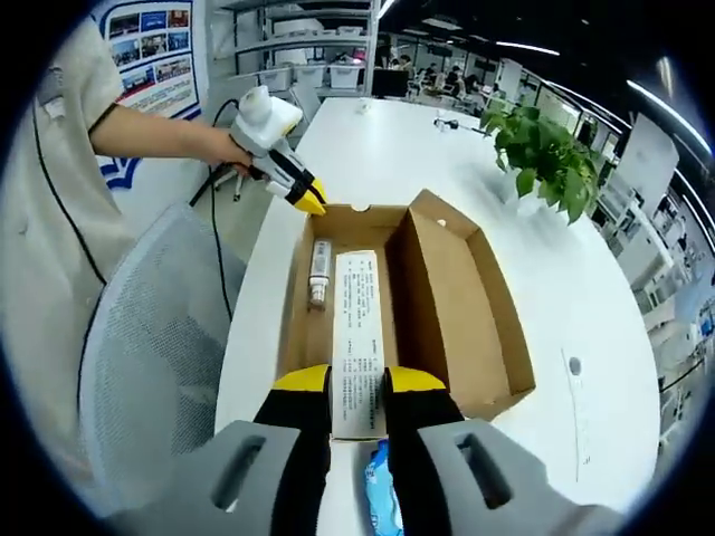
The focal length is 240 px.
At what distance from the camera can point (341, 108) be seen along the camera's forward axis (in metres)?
1.062

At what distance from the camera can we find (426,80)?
449.9 centimetres

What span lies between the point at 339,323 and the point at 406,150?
2.434 feet

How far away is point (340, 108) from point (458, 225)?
1050 millimetres

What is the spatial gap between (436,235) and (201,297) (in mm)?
371

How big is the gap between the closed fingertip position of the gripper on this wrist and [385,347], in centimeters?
18.5

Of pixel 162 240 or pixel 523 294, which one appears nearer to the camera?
pixel 162 240

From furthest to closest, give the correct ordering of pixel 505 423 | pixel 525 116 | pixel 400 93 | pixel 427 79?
pixel 427 79
pixel 400 93
pixel 525 116
pixel 505 423

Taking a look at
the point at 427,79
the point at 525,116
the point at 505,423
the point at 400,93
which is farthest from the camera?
the point at 427,79

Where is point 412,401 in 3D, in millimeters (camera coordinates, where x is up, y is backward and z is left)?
(-52, -77, -21)

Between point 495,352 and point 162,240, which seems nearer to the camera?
point 162,240

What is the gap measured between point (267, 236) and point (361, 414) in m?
0.392

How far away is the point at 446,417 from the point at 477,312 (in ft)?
0.904

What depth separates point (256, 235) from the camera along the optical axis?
149.6 centimetres

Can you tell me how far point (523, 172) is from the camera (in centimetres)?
39.4

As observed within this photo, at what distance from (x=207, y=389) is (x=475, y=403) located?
1.161 ft

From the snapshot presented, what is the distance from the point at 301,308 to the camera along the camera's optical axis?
0.275m

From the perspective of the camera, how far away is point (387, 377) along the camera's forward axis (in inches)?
3.95

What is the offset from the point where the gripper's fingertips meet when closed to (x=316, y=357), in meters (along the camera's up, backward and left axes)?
(-0.067, -0.158, 0.066)

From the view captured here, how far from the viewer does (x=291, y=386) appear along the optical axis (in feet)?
0.289

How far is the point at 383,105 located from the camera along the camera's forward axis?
117.8 cm

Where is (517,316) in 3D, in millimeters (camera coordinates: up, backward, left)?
(-78, -284, -235)

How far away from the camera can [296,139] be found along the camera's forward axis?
2.163 metres

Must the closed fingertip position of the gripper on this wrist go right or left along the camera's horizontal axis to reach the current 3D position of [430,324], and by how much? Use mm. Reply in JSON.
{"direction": "right", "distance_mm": 70}

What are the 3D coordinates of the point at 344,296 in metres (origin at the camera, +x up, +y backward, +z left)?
(-0.018, -0.132, 0.008)

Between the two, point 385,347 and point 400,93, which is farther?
point 400,93

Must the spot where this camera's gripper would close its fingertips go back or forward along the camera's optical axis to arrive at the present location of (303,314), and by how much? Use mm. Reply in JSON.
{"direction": "forward", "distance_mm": 158}
